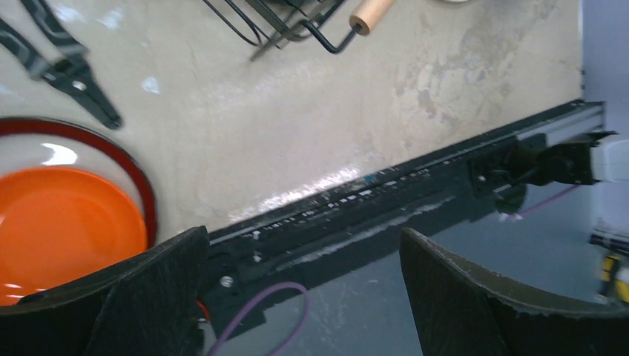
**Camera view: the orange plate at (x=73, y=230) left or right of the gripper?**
Confirmed: left.

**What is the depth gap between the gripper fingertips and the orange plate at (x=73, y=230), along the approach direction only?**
Something like 0.09 m.

